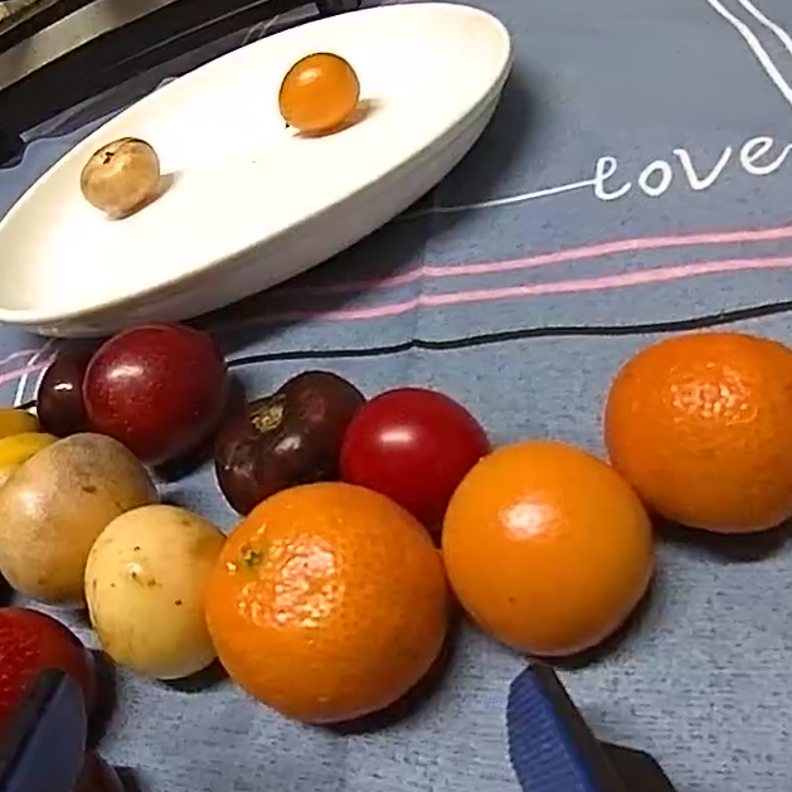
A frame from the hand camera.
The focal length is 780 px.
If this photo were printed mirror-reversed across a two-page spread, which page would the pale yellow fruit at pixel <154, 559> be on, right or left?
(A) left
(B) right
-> (B) right
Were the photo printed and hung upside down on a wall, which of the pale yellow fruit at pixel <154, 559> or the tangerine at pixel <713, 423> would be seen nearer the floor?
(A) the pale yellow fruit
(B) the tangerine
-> (B) the tangerine
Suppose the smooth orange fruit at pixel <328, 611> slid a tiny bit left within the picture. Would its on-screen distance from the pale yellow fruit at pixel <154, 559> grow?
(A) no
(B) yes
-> (A) no
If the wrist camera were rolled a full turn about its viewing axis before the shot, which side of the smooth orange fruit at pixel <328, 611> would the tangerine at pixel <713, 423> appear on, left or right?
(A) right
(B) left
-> (A) right
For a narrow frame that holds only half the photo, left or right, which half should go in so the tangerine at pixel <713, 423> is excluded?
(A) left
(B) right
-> (A) left
